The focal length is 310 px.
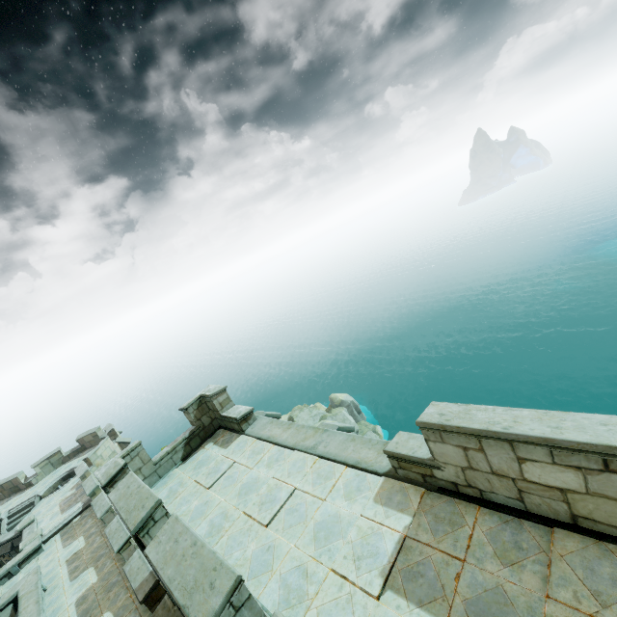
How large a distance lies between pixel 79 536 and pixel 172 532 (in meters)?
18.9

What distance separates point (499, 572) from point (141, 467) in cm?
902

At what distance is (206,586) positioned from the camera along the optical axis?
3.83 m

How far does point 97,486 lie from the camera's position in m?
17.9

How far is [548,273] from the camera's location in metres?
67.4

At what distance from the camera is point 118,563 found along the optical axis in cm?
1407

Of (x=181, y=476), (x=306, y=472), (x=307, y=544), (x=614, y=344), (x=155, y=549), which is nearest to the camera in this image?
(x=155, y=549)

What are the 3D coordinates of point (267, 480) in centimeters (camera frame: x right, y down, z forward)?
(-95, 400, 718)

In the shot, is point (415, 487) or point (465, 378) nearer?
point (415, 487)

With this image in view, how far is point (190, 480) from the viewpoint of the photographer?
855 cm

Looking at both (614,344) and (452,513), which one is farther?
(614,344)

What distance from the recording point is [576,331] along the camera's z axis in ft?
168

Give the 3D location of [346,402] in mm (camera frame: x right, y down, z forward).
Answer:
(4910, 12121, 39781)

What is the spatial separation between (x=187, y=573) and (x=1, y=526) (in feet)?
104

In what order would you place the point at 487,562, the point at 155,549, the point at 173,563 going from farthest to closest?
the point at 155,549
the point at 173,563
the point at 487,562

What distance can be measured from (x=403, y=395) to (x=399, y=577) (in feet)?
168

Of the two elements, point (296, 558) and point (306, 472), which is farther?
point (306, 472)

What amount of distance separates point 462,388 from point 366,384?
16.8 m

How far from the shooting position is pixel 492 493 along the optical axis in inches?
175

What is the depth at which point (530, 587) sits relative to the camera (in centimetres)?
355

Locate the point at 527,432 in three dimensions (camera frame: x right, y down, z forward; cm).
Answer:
(266, 150, 374)

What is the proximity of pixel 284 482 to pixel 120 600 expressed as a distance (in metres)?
11.5

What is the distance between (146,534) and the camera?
575 centimetres
